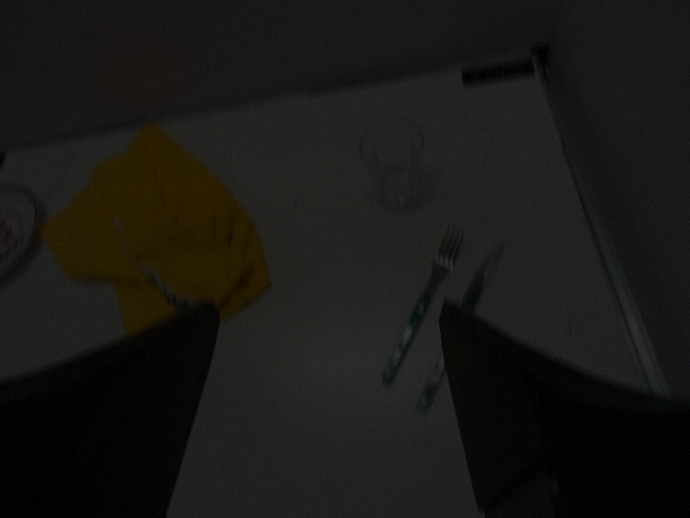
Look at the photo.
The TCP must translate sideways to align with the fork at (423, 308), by 10.1 centimetres right.
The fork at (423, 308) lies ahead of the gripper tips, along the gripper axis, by 20.9 centimetres.
